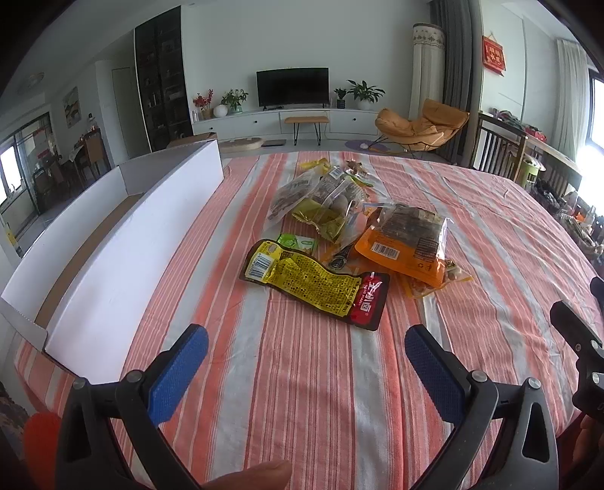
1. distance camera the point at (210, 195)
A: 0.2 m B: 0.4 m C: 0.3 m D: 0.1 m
B
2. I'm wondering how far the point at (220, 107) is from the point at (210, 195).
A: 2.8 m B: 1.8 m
A
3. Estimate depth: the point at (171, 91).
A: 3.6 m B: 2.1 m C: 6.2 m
B
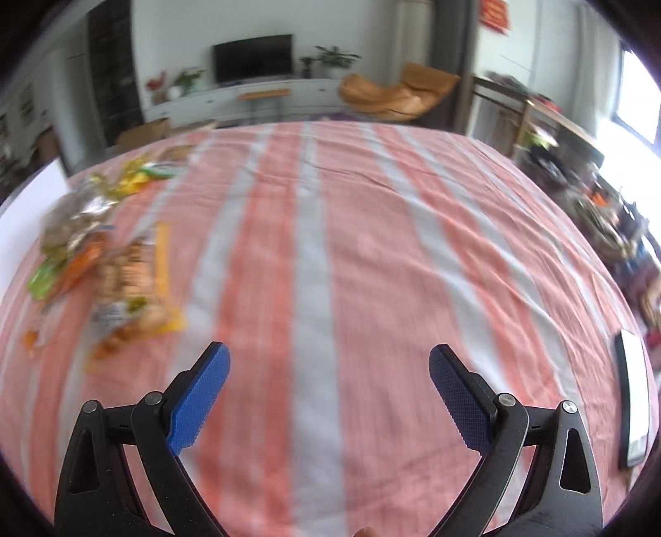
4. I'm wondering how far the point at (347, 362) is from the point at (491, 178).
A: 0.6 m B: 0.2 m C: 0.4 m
C
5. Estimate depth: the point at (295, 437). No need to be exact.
0.1 m
